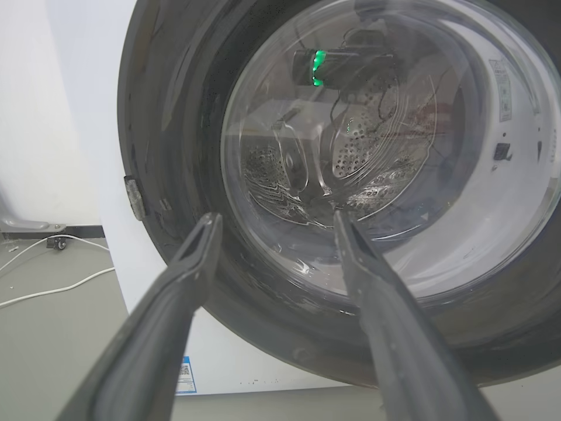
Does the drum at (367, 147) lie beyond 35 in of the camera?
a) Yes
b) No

b) No

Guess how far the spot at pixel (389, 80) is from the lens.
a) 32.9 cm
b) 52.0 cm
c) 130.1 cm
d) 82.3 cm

a) 32.9 cm

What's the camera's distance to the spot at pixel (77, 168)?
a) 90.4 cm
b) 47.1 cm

a) 90.4 cm

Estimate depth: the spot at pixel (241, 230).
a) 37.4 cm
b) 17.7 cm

a) 37.4 cm

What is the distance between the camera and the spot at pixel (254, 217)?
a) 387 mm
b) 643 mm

a) 387 mm

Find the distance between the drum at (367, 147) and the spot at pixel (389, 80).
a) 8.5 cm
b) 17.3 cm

a) 8.5 cm

